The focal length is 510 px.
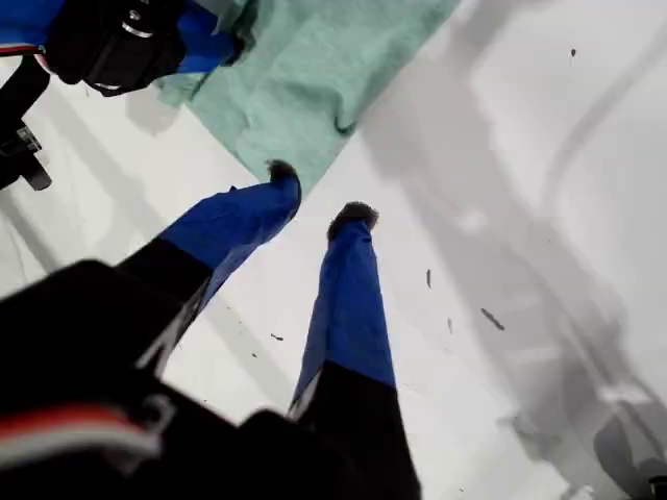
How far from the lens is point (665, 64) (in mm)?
198

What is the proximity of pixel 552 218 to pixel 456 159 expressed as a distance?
0.052 m

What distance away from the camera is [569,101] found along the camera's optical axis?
0.719 ft

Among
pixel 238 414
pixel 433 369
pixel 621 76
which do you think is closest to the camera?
pixel 621 76

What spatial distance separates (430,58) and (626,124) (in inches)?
3.50

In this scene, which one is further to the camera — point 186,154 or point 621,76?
point 186,154

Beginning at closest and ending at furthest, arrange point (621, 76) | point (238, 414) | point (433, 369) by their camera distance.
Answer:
point (621, 76) → point (433, 369) → point (238, 414)

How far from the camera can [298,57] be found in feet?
0.888

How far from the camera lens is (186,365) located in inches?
16.84

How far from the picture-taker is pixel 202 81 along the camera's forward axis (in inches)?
12.50

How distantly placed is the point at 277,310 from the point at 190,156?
0.121 metres

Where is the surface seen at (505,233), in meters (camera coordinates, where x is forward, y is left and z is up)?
(0.251, -0.086, 0.008)

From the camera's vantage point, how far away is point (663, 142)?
0.207 meters

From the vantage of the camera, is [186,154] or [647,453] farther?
[186,154]

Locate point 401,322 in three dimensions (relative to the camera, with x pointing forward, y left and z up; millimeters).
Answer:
(299, -42, -42)

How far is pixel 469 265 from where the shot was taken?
266 mm

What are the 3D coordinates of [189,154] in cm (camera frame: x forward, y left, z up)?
(34.7, 9.5, 6.5)

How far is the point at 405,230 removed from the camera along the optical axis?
0.913 ft

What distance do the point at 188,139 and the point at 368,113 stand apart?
138 millimetres

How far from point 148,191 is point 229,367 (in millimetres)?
148

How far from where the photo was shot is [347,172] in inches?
11.22

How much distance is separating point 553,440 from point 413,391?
0.079 metres
